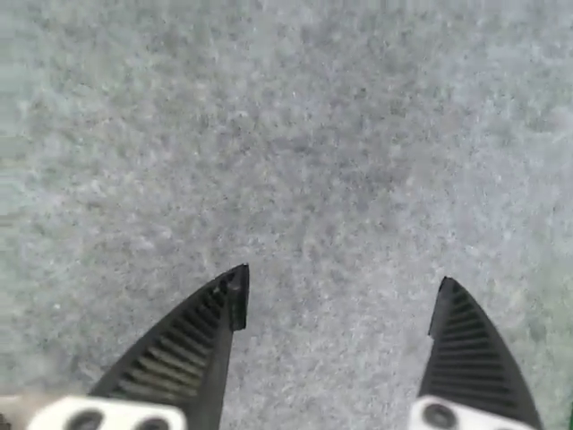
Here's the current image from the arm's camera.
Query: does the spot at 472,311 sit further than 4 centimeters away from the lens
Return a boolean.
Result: True
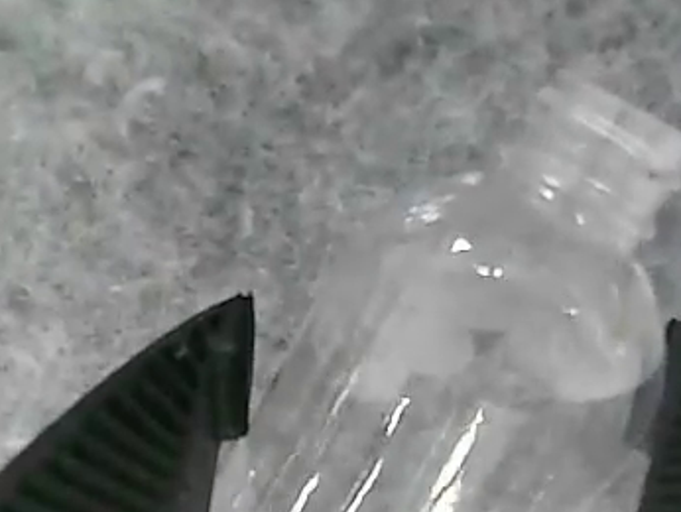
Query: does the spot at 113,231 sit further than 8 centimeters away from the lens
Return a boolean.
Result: True
